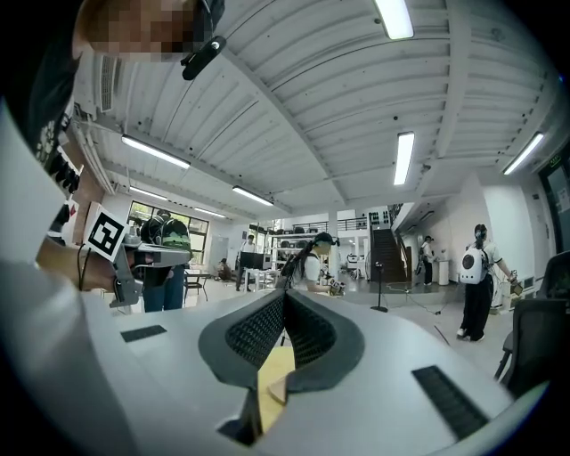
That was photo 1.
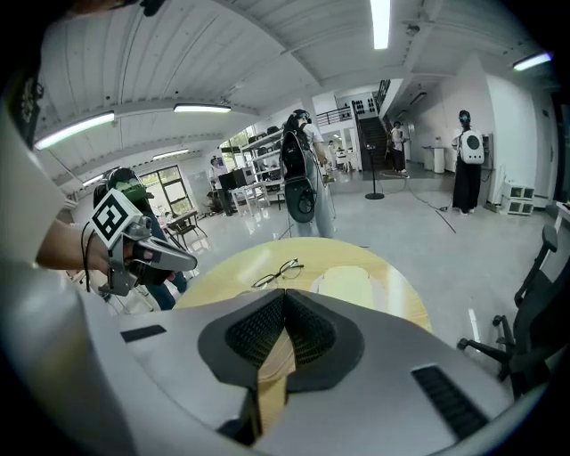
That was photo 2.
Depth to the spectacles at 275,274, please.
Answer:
about 35 cm
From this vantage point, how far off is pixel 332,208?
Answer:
about 251 cm
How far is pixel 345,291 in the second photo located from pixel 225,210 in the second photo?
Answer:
about 384 cm
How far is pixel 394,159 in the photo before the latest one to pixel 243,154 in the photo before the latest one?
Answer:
about 273 cm
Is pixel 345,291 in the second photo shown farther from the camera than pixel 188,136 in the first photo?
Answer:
no
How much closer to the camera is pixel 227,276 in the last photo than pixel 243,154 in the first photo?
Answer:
184 cm
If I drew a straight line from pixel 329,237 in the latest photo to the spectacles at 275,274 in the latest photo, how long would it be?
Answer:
about 142 cm
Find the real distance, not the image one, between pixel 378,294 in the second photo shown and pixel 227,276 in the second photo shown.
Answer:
about 41 cm
